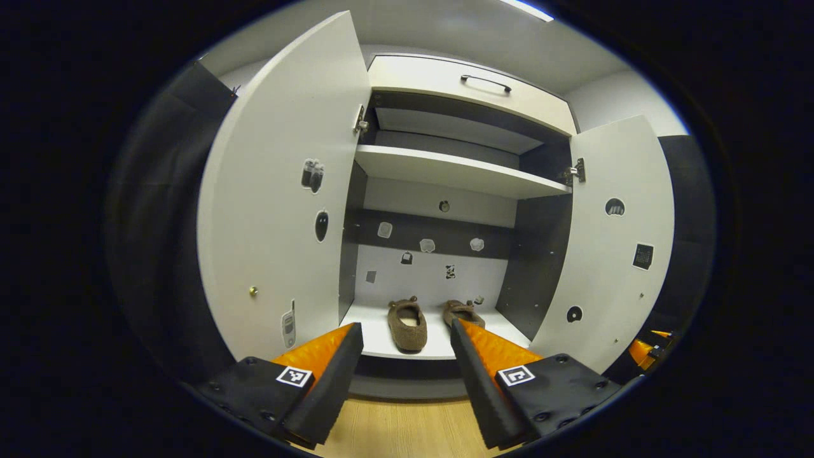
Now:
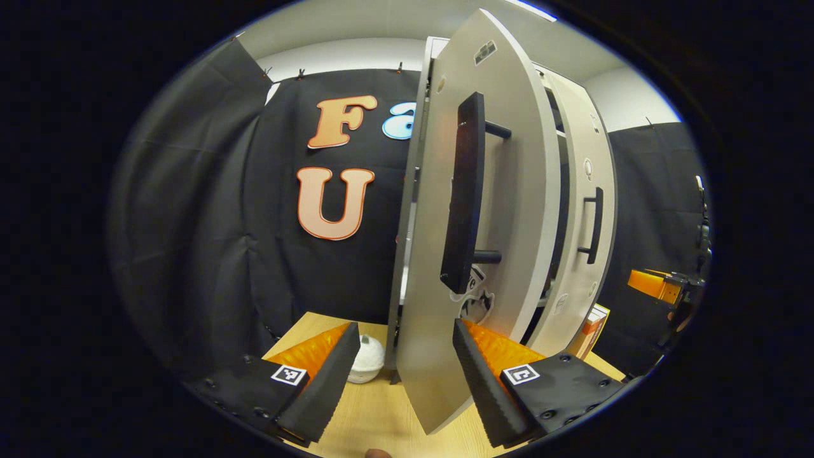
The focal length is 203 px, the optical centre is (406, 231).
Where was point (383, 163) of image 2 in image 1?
hidden
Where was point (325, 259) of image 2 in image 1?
hidden
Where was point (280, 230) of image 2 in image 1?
hidden
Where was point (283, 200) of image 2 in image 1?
hidden
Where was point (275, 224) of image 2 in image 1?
hidden
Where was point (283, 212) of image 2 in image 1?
hidden
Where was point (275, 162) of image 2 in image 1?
hidden
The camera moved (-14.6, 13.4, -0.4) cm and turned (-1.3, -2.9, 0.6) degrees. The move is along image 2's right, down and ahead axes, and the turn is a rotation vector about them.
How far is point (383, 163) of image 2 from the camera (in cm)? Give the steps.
Same point in image 1: hidden, so can't triangulate
Estimated depth ≈ 74.0 cm
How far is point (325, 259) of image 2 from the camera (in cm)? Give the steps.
Same point in image 1: hidden, so can't triangulate
Estimated depth ≈ 78.1 cm
